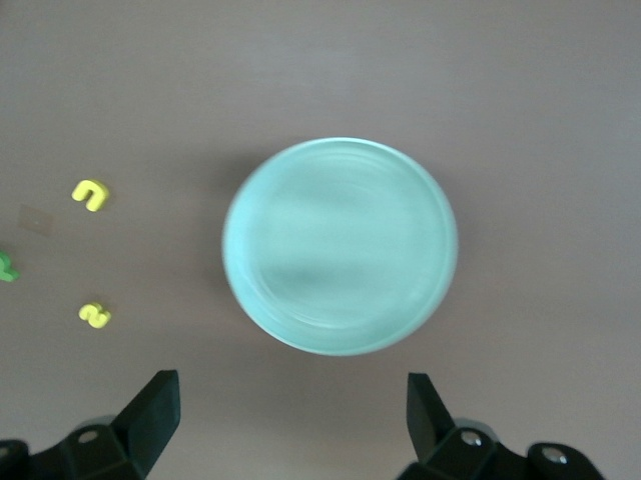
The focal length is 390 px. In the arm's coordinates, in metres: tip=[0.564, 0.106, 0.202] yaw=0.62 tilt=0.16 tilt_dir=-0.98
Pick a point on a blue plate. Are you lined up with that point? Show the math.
Blue plate: at (339, 237)
Going straight down, the gripper lands at: (309, 247)
Offset right in the picture ≈ 0.026 m
Offset up in the picture ≈ 0.009 m
Picture right, in the arm's axes = (cos(yaw), sin(yaw)) = (cos(0.62), sin(0.62)) = (0.814, 0.581)
Picture up, in the arm's axes = (-sin(yaw), cos(yaw)) = (-0.581, 0.814)
Move = offset right × picture right + offset up × picture up = 0.026 × (0.814, 0.581) + 0.009 × (-0.581, 0.814) = (0.016, 0.022) m
Goal = tip + move = (0.564, 0.106) + (0.016, 0.022) = (0.580, 0.128) m
Length of the move = √(0.016² + 0.022²) = 0.027 m
Lined up (within 0.02 m)? 0.027 ≥ 0.02, so no
